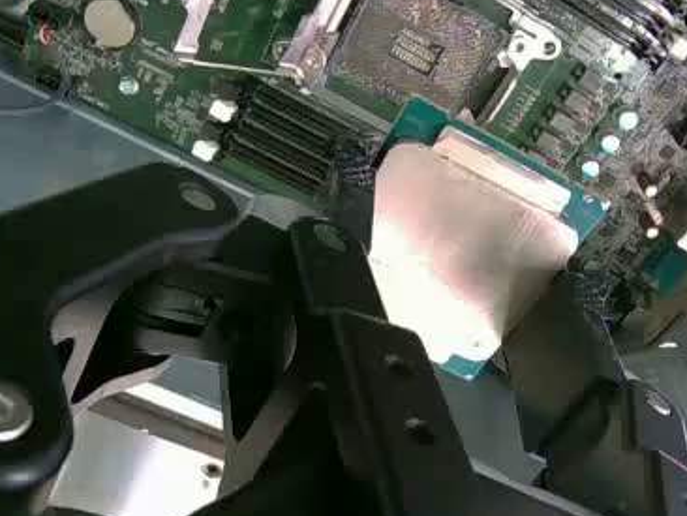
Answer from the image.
[request] Let me know the depth of the surface at (263,126). Tell me briefly.
[reply] 0.331 m.
[request] Is the surface at (573,511) less than 0.05 m away from where the picture was taken? Return a boolean.
[reply] False
[request] I want to know how far the surface at (661,53) is from the surface at (263,126). Tell me briefly.
[reply] 0.167 m or so.
[request] Check which of the surface at (661,53) and the surface at (490,216) is farther from the camera. Tell me briefly.
[reply] Farther: the surface at (661,53)
